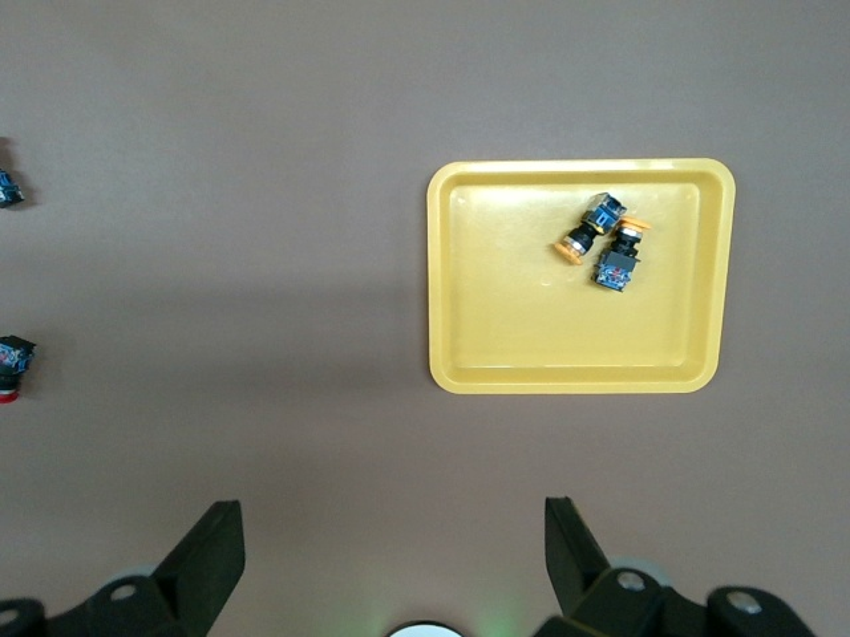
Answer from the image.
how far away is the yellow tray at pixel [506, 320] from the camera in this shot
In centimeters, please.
61.5 centimeters
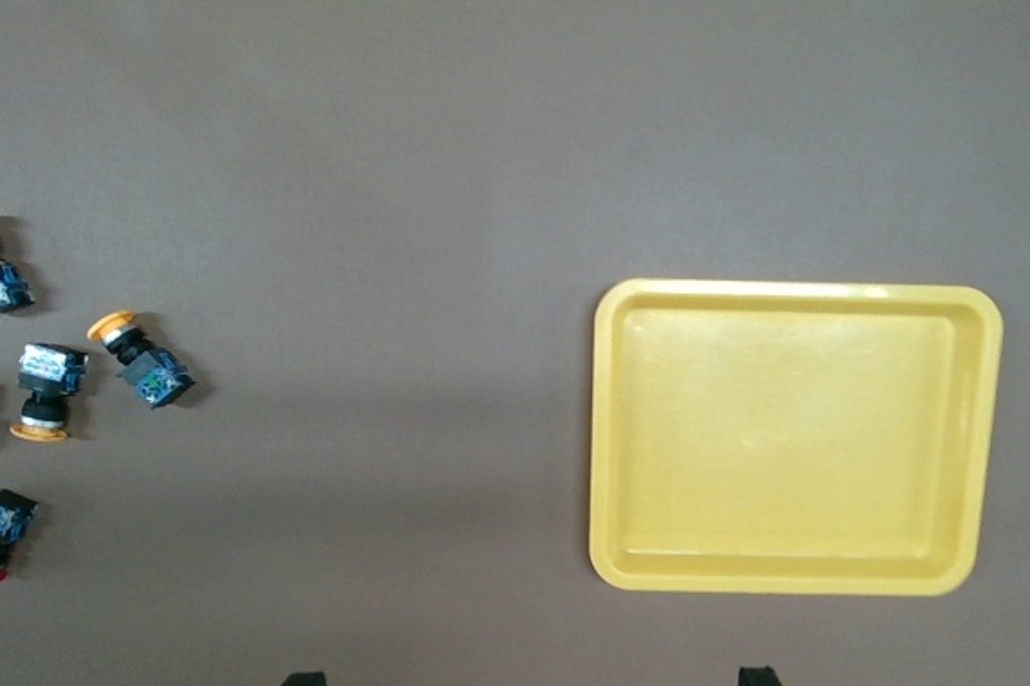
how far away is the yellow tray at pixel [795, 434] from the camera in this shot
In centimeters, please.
60.7 centimeters
